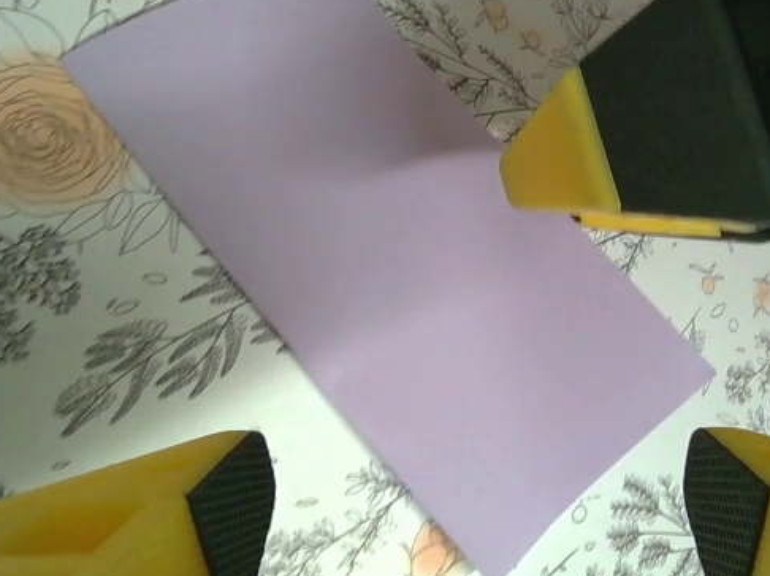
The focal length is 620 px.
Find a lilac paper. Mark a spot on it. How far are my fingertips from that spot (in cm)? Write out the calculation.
Where the fingertips would meet: at (478, 457), depth ≈ 9.4 cm
Lilac paper: at (490, 353), depth ≈ 21.3 cm
Ahead = object depth − fingertip depth = 21.3 − 9.4 = 11.9 cm
Right of the fingertips ≈ 0.6 cm
Down from the fingertips ≈ 0.8 cm
Straight-line distance = √(ahead² + right² + down²) = √(11.9² + 0.6² + 0.8²) = 11.9 cm
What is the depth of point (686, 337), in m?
0.263
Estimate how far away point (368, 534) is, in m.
0.180
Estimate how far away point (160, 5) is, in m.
0.181
